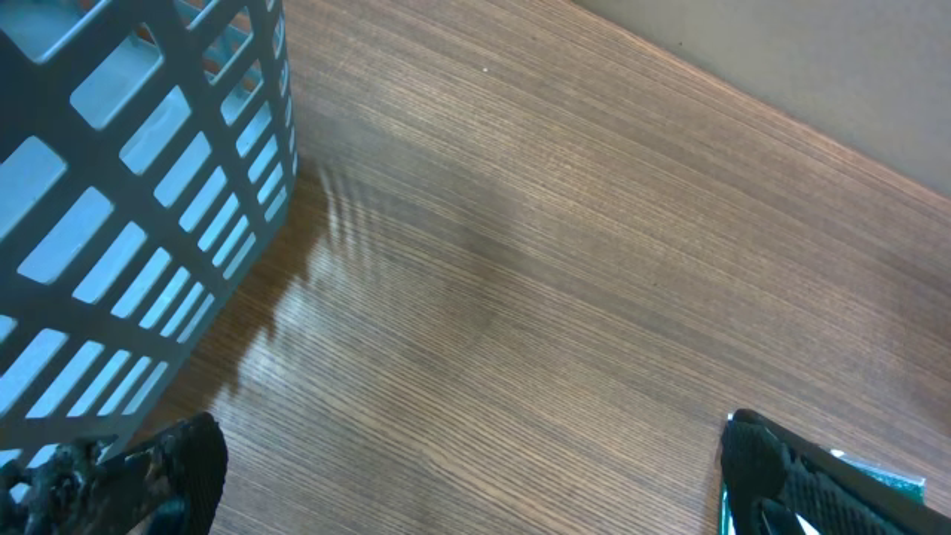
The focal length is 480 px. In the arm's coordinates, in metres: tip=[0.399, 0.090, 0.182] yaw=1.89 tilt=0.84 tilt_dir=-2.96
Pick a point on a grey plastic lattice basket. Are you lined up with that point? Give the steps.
Grey plastic lattice basket: pixel (150, 156)
Spot straight below the gripper: (423, 449)
Error right in the picture ~ -0.095 m
Error up in the picture ~ 0.081 m
Picture right, in the arm's axes = (cos(yaw), sin(yaw)) = (cos(1.89), sin(1.89)) = (-0.314, 0.949)
Picture up, in the arm's axes = (-sin(yaw), cos(yaw)) = (-0.949, -0.314)
Move = error right * picture right + error up * picture up = -0.095 * (-0.314, 0.949) + 0.081 * (-0.949, -0.314) = (-0.047, -0.116) m
Goal = tip + move = (0.399, 0.090) + (-0.047, -0.116) = (0.352, -0.026) m
Distance to move = sqrt((-0.047)**2 + (-0.116)**2) = 0.125 m
Lined up (within 0.02 m)? 0.125 >= 0.02, so no
